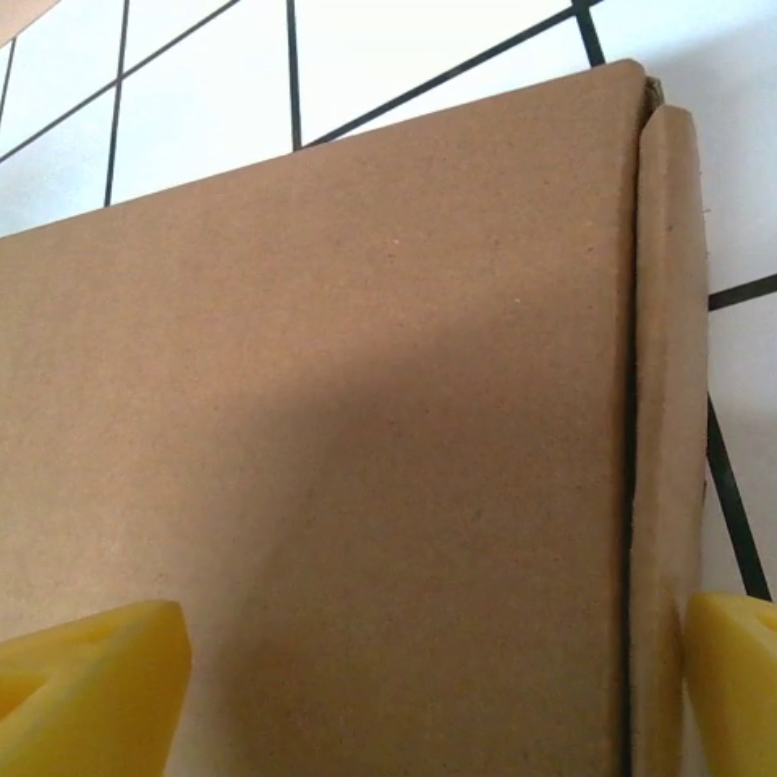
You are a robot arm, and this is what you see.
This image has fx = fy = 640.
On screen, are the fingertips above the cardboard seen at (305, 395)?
No.
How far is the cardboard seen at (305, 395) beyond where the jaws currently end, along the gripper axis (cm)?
3.6 cm more.
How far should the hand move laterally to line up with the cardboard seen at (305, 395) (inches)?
From here, 0.9 in left.
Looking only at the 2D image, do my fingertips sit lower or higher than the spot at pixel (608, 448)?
The fingertips are lower in the 2D image.
